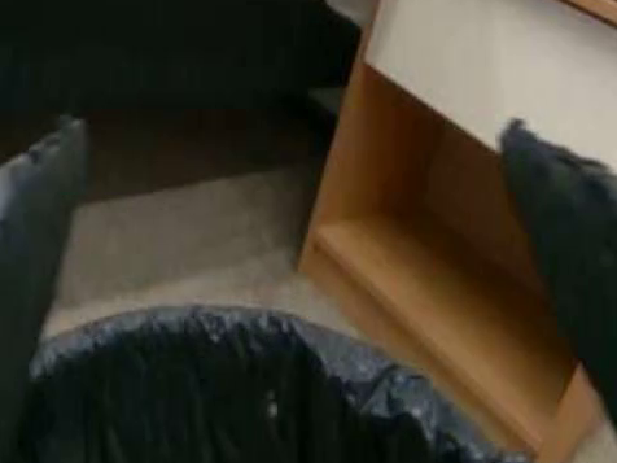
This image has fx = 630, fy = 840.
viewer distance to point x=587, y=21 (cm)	68
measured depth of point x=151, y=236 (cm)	91
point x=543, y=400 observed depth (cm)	84
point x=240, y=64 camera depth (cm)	88
